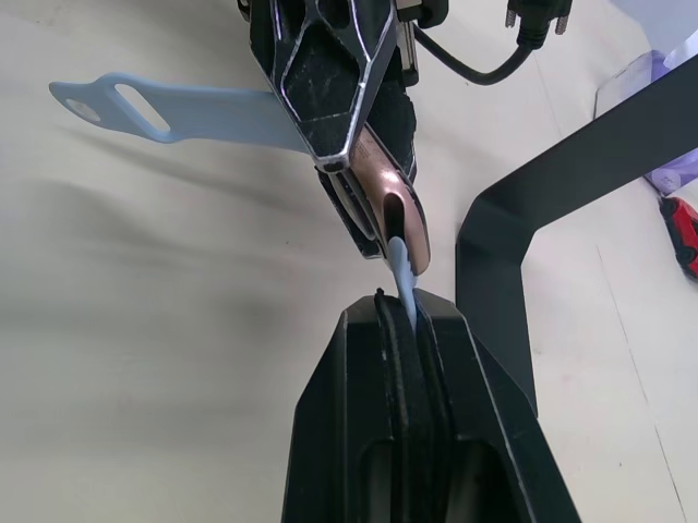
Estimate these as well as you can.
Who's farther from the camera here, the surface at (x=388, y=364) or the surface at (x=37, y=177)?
the surface at (x=37, y=177)
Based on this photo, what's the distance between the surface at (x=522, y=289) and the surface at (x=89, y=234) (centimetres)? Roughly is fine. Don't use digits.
twenty-three centimetres
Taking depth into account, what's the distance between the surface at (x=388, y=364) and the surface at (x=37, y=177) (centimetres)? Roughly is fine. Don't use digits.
fourteen centimetres
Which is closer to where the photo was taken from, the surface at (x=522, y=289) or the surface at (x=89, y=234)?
the surface at (x=89, y=234)
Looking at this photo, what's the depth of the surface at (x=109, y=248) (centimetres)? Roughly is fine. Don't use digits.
fourteen centimetres
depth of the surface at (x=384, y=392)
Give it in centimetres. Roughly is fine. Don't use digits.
six centimetres
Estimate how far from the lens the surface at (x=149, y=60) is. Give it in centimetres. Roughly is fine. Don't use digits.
eighteen centimetres
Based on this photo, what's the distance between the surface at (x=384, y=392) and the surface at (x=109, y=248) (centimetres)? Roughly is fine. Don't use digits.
twelve centimetres
